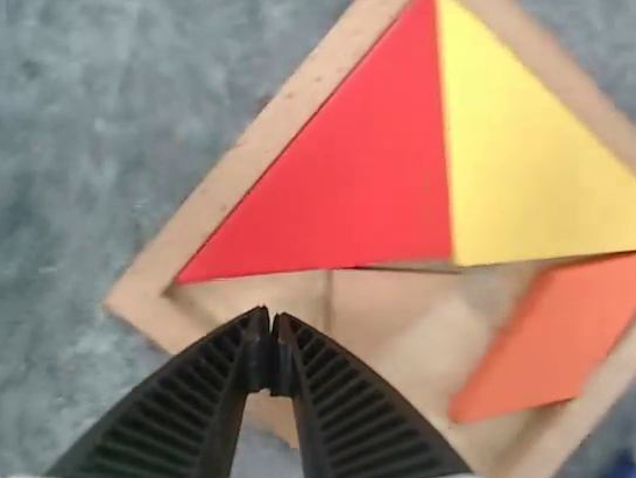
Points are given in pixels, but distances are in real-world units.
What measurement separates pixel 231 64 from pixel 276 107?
0.018 m

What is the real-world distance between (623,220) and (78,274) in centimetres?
14.6

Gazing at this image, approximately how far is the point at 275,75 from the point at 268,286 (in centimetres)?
5.6

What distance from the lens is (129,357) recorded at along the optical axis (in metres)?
0.138

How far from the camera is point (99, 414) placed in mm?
138

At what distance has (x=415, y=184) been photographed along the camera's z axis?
13.8cm

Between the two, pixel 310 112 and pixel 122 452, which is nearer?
pixel 122 452

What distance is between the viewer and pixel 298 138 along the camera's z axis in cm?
13.3

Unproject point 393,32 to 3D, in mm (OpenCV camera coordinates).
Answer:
(19, -52, 135)

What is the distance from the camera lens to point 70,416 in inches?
5.40

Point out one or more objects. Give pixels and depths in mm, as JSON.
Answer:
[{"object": "yellow triangle", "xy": [521, 161], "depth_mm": 142}, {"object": "red triangle", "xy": [358, 185], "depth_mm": 136}, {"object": "square wooden tray", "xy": [277, 116], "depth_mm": 133}]

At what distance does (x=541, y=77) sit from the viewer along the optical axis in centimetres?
14.3

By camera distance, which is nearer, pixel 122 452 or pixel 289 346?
pixel 122 452

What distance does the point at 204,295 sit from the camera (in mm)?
139

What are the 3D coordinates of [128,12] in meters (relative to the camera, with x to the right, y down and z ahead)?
(-0.048, -0.057, 0.132)

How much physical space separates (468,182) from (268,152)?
5.3cm

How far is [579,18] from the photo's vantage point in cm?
15.0

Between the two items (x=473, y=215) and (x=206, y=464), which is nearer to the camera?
(x=206, y=464)
